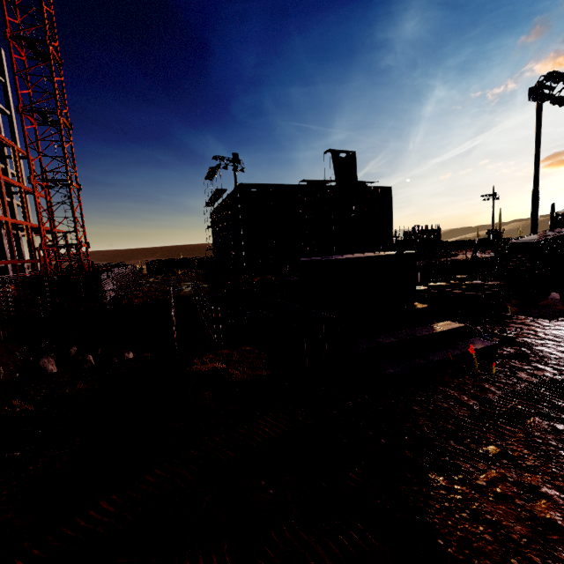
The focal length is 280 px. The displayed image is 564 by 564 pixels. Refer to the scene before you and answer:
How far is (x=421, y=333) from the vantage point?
26.7ft

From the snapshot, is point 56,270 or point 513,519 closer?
point 513,519

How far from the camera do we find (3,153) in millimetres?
34906

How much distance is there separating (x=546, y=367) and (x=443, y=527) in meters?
6.21

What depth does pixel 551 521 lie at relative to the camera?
3395mm

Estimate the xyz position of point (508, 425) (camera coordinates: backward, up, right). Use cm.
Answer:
(-510, -259, 409)

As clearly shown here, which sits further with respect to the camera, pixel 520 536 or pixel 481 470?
pixel 481 470

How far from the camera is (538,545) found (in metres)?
3.14

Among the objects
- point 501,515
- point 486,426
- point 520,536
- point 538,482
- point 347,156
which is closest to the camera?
point 520,536

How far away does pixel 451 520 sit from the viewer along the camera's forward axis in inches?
137

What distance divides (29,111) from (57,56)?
6129 millimetres

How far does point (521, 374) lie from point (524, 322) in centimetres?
511

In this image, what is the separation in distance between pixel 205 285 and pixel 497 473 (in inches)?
1104

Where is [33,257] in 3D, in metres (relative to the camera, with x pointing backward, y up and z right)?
(-30.77, 2.64, -27.16)

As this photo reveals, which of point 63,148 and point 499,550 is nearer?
point 499,550

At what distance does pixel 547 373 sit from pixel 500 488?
15.4 feet

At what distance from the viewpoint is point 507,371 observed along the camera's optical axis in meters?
7.13

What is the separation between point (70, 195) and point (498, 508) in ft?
94.4

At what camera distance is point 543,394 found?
5906mm

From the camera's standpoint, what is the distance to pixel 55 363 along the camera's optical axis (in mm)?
16703

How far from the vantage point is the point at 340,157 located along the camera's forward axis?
37.8 meters

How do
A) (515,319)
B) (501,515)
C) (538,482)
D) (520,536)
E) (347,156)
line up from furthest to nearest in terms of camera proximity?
(347,156), (515,319), (538,482), (501,515), (520,536)

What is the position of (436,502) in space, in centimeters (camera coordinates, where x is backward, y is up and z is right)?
(-373, -292, 204)
